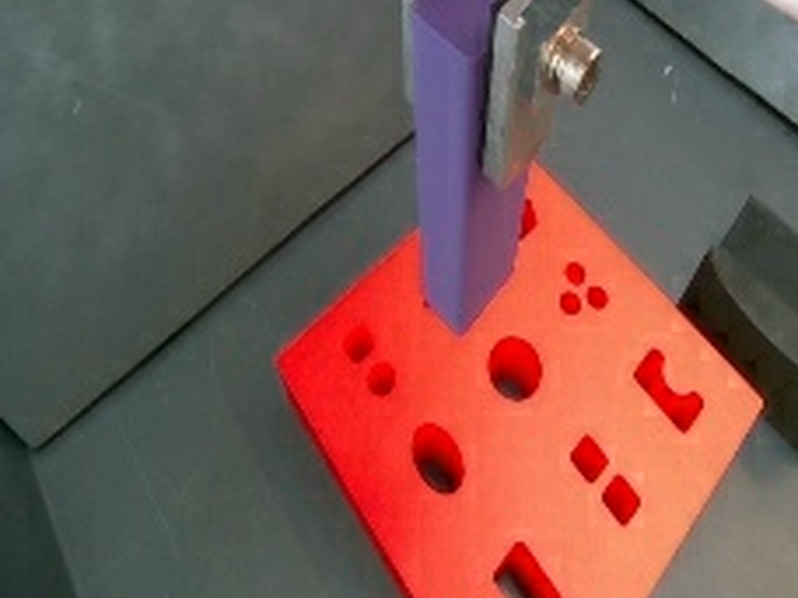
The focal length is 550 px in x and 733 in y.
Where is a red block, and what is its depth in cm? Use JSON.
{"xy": [526, 480], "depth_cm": 32.8}
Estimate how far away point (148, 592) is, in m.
0.34
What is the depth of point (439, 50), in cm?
12.9
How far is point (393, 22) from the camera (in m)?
0.49
